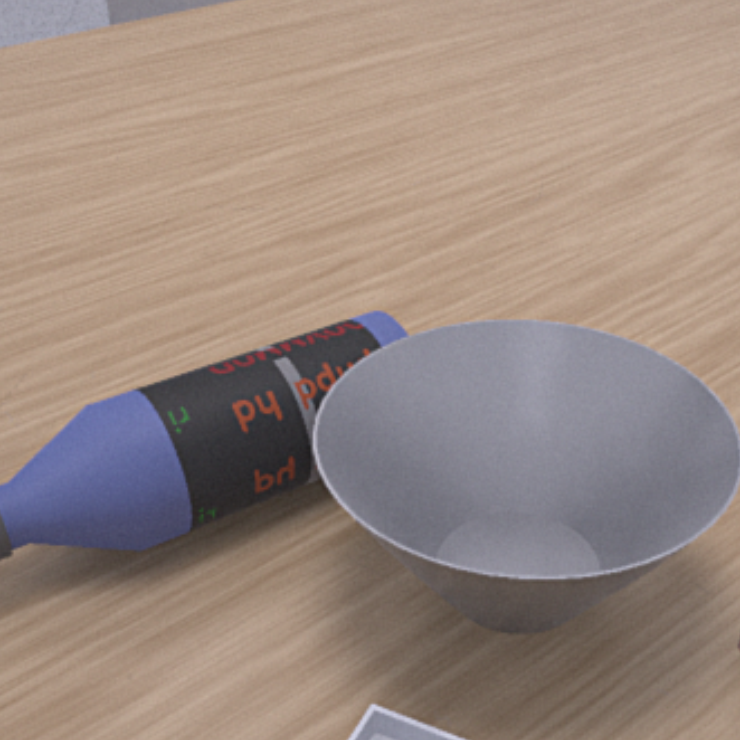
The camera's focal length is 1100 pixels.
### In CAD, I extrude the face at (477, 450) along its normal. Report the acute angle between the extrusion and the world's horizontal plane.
About 33°.

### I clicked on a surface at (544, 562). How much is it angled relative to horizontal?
About 0°.

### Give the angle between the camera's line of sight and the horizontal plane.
About 34°.

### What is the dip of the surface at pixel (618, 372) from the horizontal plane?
About 59°.

